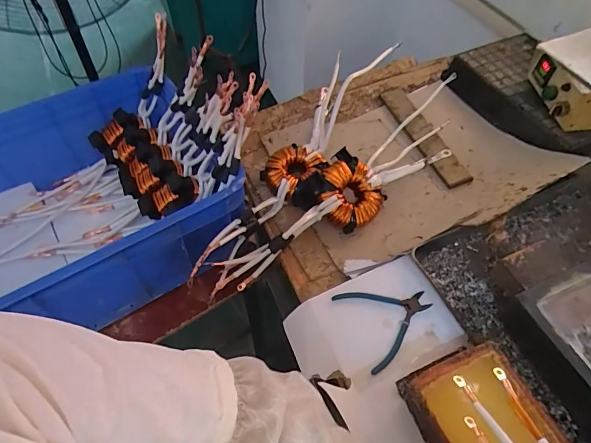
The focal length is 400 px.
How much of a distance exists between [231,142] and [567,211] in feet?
2.010

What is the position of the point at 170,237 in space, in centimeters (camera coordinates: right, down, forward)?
(-20.4, 2.6, 64.9)

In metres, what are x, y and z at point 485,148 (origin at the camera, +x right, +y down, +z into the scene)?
(0.399, -0.154, 0.850)

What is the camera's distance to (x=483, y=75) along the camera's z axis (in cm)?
91.5

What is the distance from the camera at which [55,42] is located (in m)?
1.412

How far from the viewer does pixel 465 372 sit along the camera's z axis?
20.21 inches

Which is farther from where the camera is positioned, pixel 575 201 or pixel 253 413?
pixel 575 201

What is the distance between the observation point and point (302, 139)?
861 millimetres

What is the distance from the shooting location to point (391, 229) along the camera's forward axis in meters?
0.745

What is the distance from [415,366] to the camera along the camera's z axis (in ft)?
1.891

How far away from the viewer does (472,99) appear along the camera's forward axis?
2.944 feet

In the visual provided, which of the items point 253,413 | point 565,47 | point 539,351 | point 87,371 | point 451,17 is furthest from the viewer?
point 451,17

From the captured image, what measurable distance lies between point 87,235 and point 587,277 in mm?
867

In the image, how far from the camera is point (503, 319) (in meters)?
0.609

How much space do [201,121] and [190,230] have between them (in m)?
0.200

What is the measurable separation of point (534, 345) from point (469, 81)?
0.594m

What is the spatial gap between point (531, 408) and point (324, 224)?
1.311ft

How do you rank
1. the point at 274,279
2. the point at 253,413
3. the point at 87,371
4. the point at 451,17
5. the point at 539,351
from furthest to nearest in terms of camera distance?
the point at 451,17, the point at 274,279, the point at 539,351, the point at 253,413, the point at 87,371

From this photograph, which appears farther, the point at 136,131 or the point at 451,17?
the point at 451,17

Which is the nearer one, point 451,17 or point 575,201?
point 575,201

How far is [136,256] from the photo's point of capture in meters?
0.631

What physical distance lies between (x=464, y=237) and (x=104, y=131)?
0.753 meters

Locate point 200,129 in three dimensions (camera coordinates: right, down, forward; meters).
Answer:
(-0.173, -0.166, 0.724)
